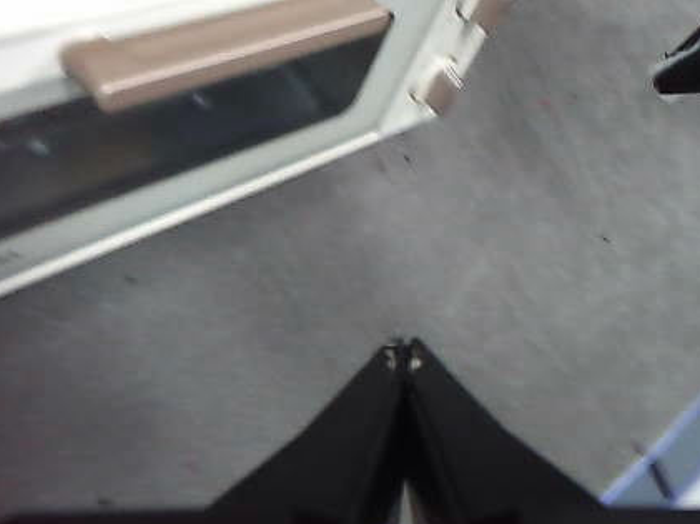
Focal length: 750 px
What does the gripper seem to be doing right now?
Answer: Hovering with nothing visibly held
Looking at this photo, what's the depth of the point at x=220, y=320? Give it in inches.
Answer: 17.4
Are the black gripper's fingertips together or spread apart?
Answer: Together
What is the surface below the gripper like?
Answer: It is a dull grey surface with a few small dark specks and marks.
